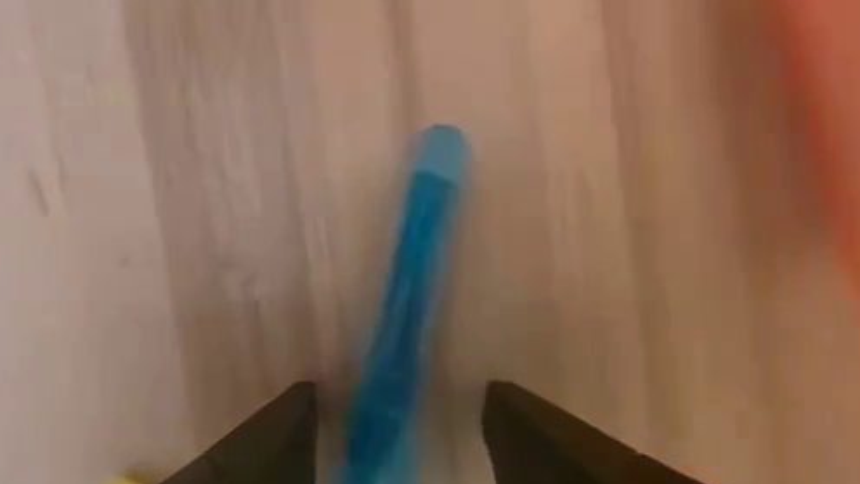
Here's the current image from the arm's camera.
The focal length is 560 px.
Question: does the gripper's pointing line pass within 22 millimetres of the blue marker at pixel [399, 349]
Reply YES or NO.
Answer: YES.

